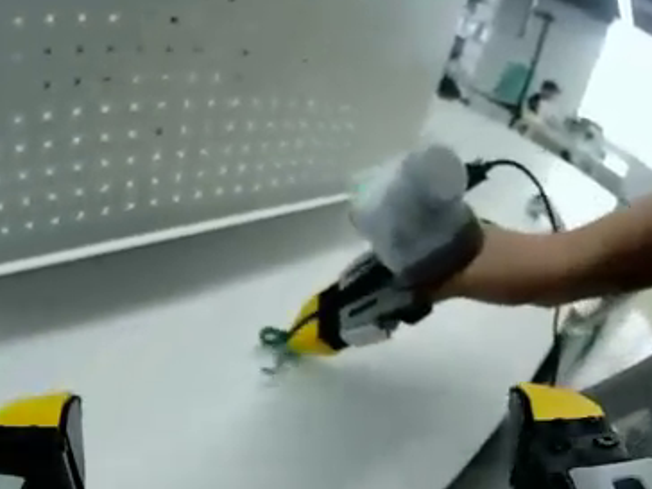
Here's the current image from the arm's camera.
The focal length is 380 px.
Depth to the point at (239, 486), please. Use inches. About 8.5 in.
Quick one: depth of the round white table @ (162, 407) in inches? About 9.6 in.
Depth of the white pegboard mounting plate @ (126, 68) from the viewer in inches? About 10.0 in.
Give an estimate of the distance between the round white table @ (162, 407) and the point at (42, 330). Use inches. About 4.9 in.
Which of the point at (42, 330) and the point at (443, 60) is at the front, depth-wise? The point at (42, 330).
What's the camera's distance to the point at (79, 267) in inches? About 12.5 in.
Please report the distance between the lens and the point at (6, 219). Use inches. About 9.7 in.
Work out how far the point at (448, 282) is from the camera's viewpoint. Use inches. About 9.2 in.
